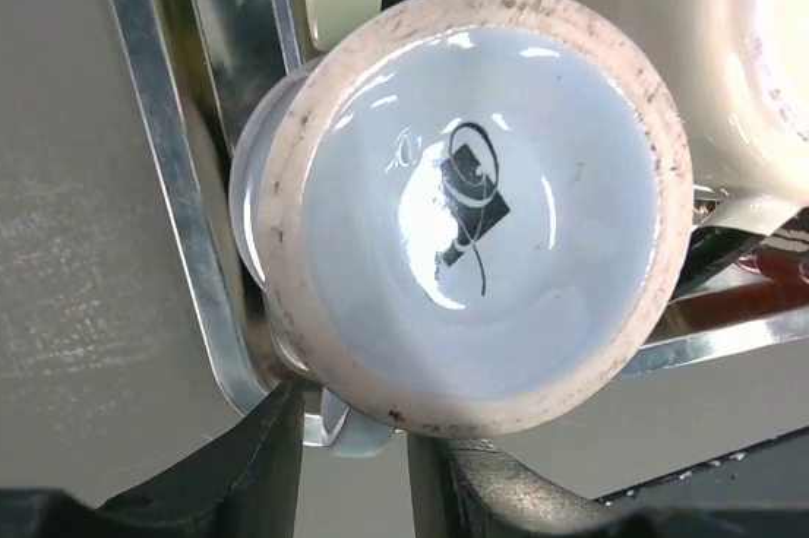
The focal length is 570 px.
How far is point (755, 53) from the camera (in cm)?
9.2
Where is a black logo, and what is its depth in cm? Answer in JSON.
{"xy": [468, 168], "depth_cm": 8.3}
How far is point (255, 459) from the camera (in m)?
0.093
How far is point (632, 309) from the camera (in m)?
0.086
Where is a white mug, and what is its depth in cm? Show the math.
Location: (463, 220)
Endpoints: (275, 321), (672, 103)
Apparent size = √((672 - 275)² + (321 - 103)²) = 453 px
Actual size ≈ 6.4 cm
Depth = focal length · actual size / apparent size = 570 · 6.4 / 453 = 8.1 cm
